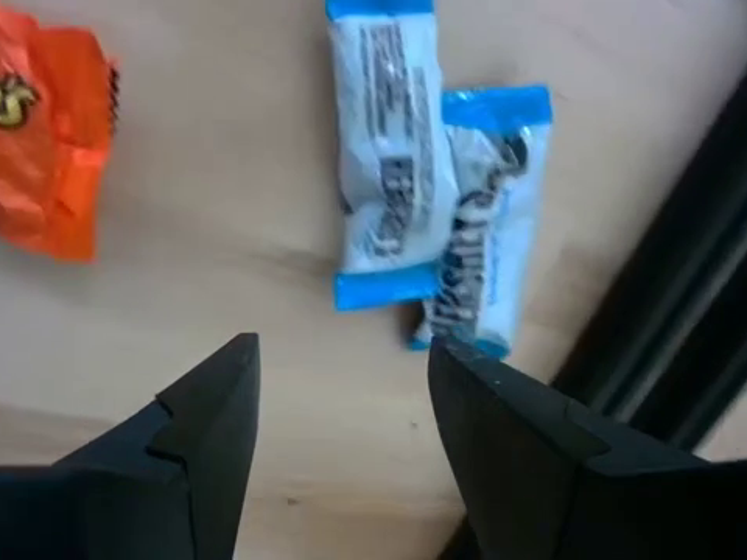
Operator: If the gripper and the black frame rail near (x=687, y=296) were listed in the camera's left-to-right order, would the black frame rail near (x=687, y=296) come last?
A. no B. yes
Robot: B. yes
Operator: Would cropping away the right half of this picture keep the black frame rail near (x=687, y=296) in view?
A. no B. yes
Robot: A. no
